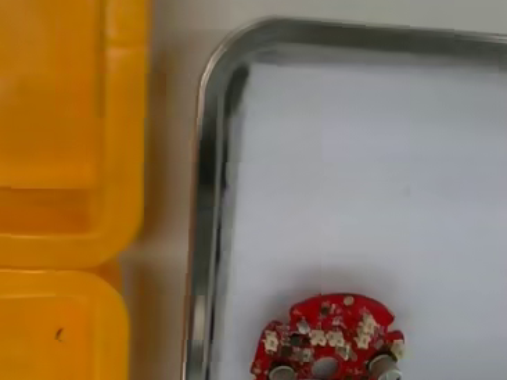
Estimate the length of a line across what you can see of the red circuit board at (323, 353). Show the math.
Actual size: about 9.1 cm
Endpoints: (255, 353), (402, 353)
Apparent size = 402 - 255 = 147 px
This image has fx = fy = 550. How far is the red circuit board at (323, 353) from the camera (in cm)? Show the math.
Depth = focal length * actual size / apparent size = 550 * 9.1 / 147 = 34.0 cm
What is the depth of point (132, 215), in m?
0.23
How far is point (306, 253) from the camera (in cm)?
31.9
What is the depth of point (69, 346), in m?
0.32
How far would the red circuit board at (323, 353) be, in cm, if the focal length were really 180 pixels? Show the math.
Depth = focal length * actual size / apparent size = 180 * 9.1 / 147 = 11.1 cm
